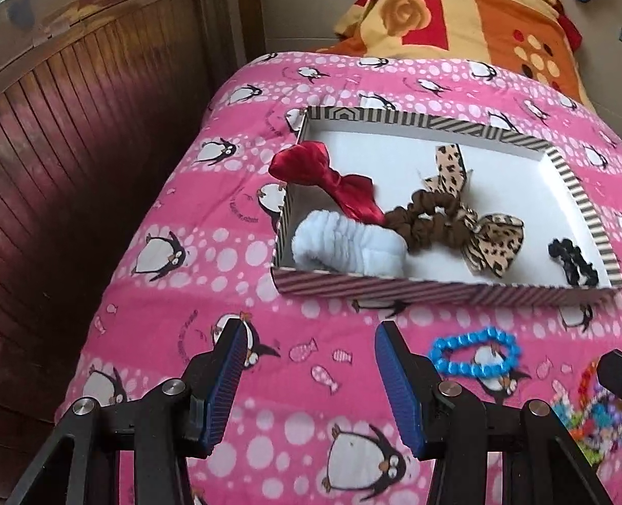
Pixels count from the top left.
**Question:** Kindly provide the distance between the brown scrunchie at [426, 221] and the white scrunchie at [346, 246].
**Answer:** Somewhere around 8.3 centimeters.

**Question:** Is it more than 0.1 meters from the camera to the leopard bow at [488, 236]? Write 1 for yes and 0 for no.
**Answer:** 1

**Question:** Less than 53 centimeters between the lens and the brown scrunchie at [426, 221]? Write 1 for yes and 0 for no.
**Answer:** 1

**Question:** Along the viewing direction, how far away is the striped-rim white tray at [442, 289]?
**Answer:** Depth: 20.8 centimeters.

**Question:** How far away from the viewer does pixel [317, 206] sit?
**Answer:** Around 28.8 centimeters.

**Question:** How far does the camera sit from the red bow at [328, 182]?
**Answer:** Around 26.4 centimeters.

